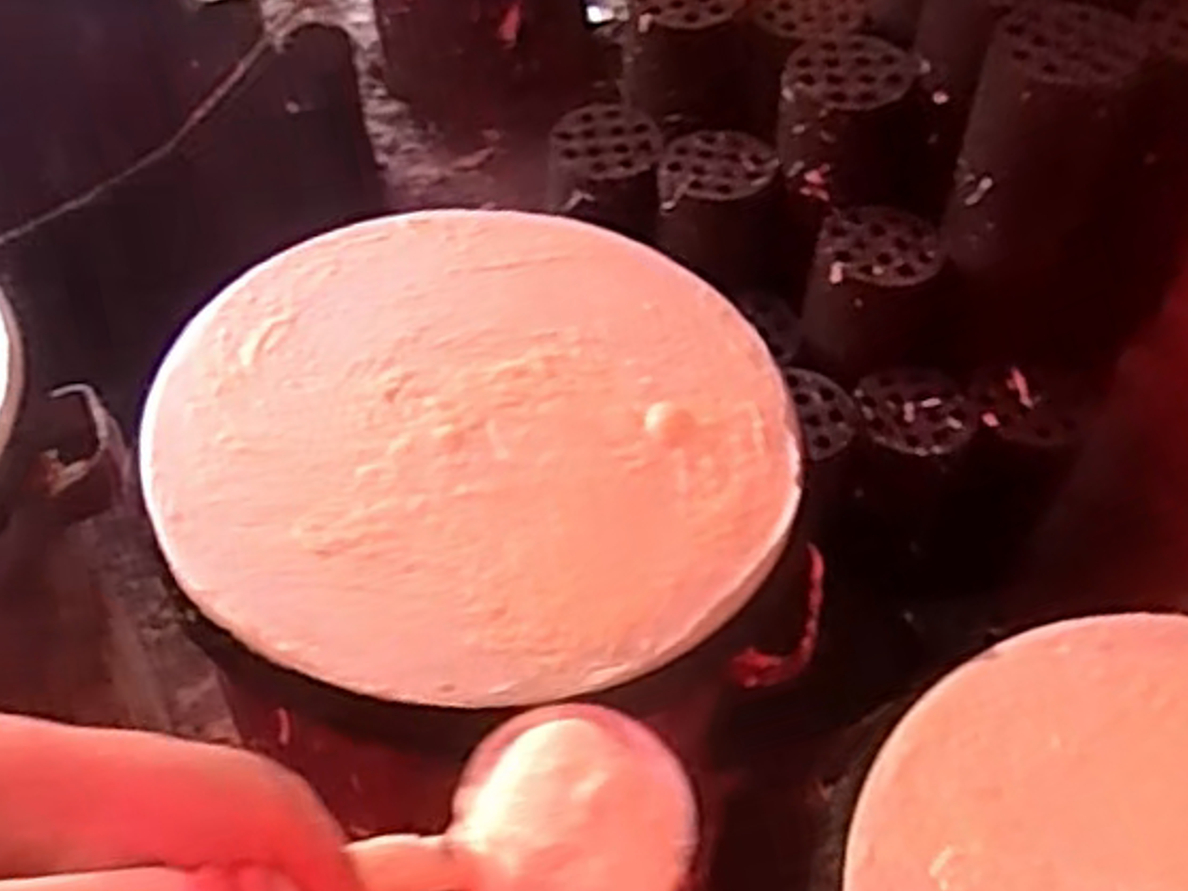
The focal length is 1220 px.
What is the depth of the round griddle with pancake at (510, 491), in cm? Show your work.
Edges: (137, 450), (801, 450)
True size ≈ 39.0 cm
Size in the image = 801 - 137 = 664 px
Depth = focal length * true size / size in the image = 1220 * 39.0 / 664 = 71.7 cm
